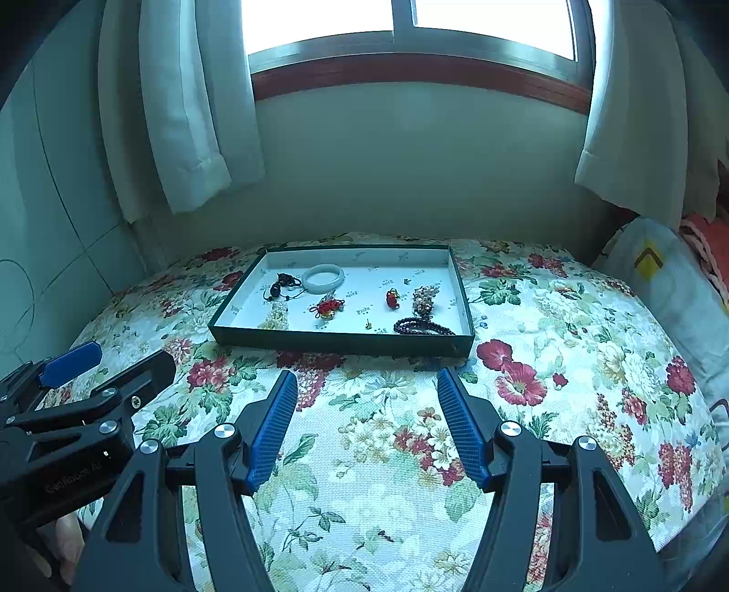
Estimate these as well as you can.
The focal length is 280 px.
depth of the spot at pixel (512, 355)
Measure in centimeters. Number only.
30.1
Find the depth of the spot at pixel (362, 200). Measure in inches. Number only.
23.5
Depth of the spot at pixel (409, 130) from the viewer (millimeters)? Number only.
502
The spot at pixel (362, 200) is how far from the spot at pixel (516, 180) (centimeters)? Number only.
36.7
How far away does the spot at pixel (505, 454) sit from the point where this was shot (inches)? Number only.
2.7
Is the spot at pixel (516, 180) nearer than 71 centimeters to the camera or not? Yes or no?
yes
